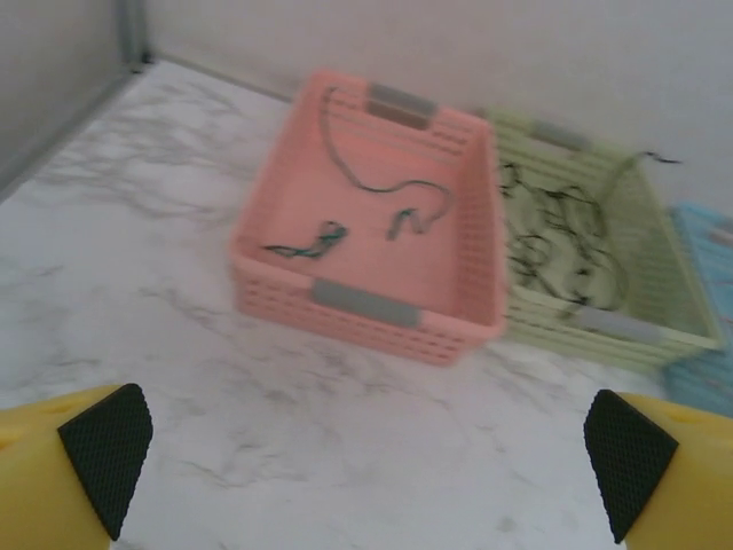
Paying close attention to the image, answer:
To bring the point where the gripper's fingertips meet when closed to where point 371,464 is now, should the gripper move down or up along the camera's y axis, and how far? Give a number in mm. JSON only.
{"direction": "down", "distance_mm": 109}

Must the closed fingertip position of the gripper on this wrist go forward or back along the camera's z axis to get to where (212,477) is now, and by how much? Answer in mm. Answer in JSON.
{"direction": "forward", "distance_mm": 198}

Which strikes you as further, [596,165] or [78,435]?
[596,165]

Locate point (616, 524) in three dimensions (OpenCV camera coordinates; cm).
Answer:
(4.9, 4.8, 8.6)

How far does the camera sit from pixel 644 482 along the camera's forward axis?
7.7 centimetres

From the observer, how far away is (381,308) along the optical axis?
0.313m

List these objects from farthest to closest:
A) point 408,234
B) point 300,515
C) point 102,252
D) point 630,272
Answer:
point 630,272
point 408,234
point 102,252
point 300,515

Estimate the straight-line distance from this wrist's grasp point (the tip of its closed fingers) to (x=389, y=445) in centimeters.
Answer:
26.3

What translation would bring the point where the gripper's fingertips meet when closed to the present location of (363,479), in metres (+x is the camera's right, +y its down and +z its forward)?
(-0.002, 0.117, 0.223)

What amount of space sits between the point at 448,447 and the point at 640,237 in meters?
0.352

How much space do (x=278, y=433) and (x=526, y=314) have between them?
22.6cm

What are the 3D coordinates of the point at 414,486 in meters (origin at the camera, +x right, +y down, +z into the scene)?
(0.036, 0.155, 0.324)

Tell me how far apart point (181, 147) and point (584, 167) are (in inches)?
19.44

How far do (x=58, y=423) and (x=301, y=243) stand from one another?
363mm

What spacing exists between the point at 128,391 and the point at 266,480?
0.243 m

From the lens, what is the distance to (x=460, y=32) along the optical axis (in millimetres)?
505

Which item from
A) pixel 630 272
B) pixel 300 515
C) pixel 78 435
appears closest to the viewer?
pixel 78 435

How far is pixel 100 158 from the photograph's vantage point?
17.15 inches

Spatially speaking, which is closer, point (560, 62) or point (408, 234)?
point (408, 234)

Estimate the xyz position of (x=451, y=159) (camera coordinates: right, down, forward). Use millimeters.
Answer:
(105, -137, 534)

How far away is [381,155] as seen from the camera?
53.5 centimetres

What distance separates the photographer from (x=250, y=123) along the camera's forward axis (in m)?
0.530

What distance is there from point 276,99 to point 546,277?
1.306 feet

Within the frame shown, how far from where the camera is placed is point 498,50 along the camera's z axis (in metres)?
0.512

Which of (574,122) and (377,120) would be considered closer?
(377,120)

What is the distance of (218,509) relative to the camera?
28.3cm

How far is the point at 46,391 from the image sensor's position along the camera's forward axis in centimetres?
29.8
